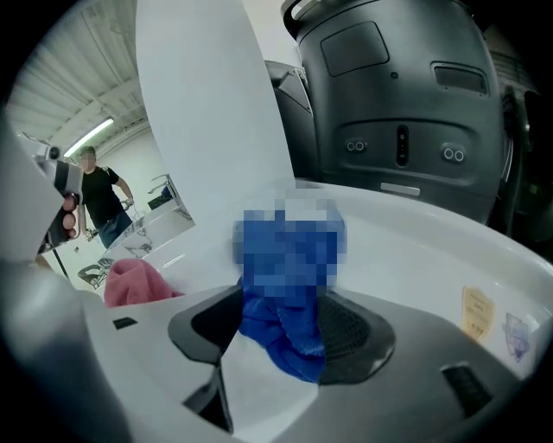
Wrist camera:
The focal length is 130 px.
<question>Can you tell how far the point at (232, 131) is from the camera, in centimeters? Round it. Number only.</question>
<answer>20</answer>
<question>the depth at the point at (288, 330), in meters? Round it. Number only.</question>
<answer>0.08</answer>
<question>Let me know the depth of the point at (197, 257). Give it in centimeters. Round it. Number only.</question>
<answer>17</answer>
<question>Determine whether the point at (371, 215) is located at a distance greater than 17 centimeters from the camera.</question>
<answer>nope</answer>
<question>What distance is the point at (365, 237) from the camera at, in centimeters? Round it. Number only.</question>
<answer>11</answer>
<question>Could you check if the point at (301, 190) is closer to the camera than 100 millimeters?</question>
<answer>nope</answer>
